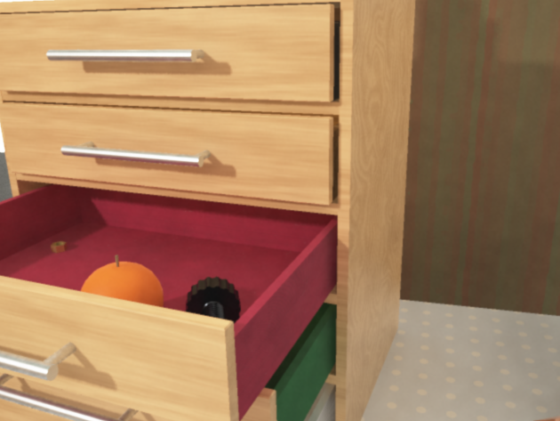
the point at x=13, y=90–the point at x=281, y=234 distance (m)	0.346
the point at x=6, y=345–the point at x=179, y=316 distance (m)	0.168
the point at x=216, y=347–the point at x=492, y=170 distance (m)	0.880
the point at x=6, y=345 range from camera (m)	0.440
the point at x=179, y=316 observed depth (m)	0.368
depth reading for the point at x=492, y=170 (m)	1.094
